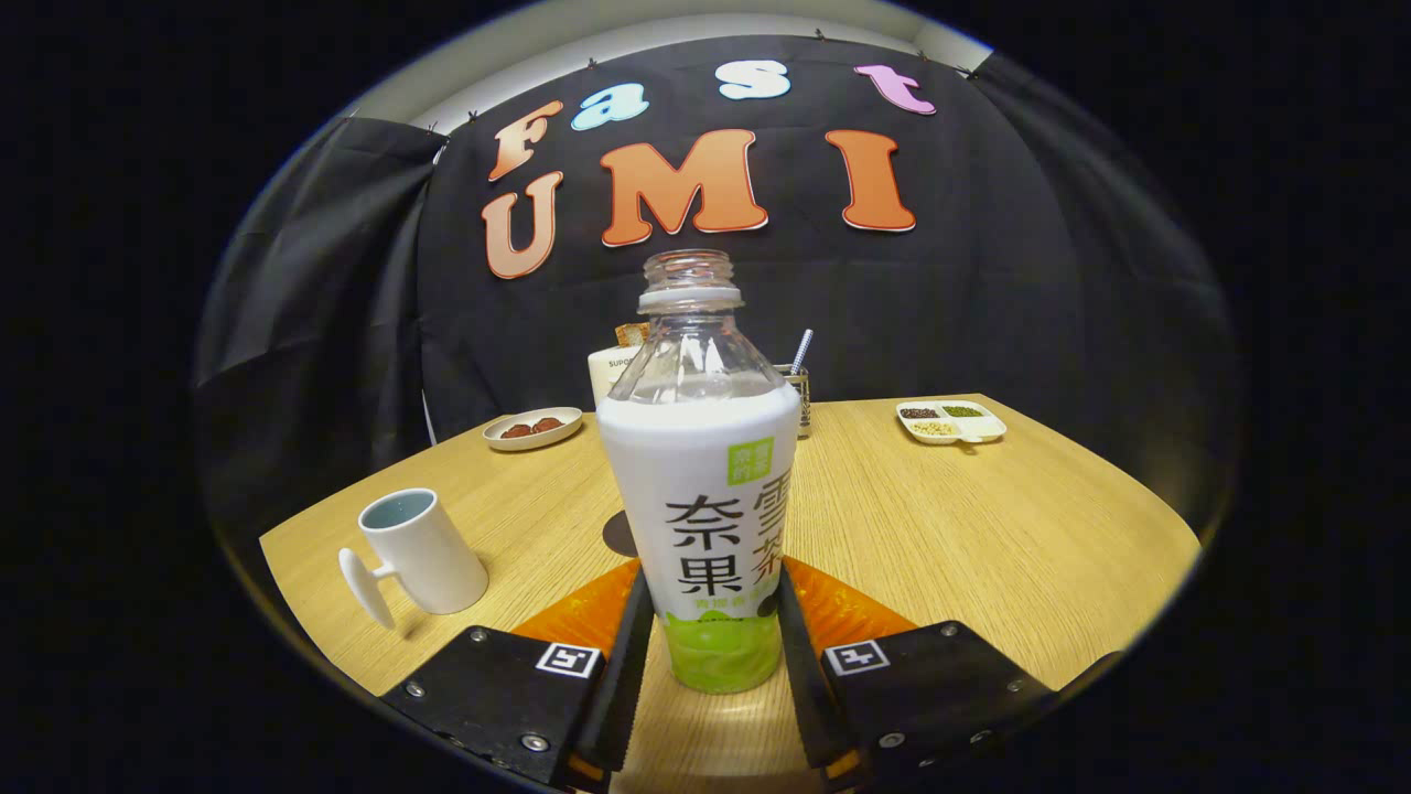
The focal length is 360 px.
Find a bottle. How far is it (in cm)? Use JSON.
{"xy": [698, 411], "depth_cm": 8.0}
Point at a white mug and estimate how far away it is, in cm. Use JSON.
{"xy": [438, 575], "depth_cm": 16.4}
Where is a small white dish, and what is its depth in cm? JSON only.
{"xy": [497, 444], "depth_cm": 48.4}
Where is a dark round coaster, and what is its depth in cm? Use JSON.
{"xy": [620, 542], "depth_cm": 26.7}
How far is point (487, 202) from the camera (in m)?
0.635
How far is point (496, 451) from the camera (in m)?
0.491
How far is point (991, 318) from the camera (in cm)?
52.2
